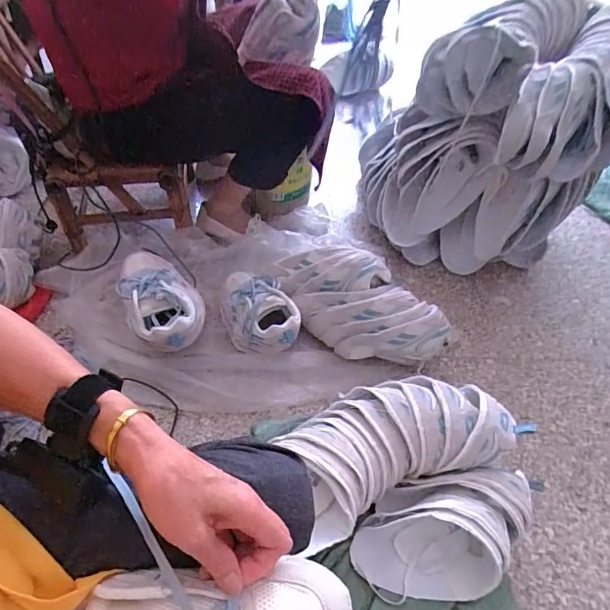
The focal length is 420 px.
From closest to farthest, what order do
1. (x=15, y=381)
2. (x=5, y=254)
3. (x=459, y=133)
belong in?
(x=15, y=381)
(x=5, y=254)
(x=459, y=133)

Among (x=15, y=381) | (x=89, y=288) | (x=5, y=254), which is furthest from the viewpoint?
(x=89, y=288)

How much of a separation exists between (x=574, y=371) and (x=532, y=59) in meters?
0.693

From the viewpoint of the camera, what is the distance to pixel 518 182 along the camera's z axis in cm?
105.9

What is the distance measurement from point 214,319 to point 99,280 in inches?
11.95

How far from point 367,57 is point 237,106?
46.3cm

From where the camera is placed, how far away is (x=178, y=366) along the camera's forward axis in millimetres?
859

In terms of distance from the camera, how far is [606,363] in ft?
3.524

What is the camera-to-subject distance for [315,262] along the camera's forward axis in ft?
3.131

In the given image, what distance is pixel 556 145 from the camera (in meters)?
0.942

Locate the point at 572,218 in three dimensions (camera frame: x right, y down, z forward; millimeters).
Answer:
(818, -254, 1477)

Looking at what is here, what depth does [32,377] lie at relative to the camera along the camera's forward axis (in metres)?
0.278

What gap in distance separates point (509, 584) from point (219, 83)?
1057 millimetres

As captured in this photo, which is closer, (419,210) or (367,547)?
(367,547)

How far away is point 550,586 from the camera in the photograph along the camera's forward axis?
0.715m

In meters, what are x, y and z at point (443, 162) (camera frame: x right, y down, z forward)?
(0.316, -0.327, 1.097)

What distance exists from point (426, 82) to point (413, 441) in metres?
0.788

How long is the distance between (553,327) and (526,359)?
13.9 centimetres

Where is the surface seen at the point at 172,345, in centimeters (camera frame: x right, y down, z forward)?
(-25.2, 7.8, 76.0)

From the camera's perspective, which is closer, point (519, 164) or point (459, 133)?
point (519, 164)

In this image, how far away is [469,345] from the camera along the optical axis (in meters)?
1.058

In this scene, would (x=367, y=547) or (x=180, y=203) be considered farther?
(x=180, y=203)

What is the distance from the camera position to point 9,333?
0.287 meters
